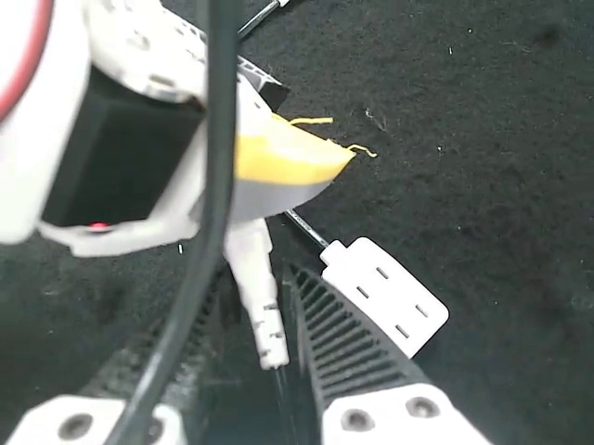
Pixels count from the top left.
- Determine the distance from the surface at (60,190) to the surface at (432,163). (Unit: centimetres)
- 18.0 cm.
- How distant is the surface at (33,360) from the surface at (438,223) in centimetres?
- 19.3 cm.
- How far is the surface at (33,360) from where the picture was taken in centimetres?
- 18.3 cm.
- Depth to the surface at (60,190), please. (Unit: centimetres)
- 8.1 cm.
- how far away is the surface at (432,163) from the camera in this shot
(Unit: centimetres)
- 21.6 cm.
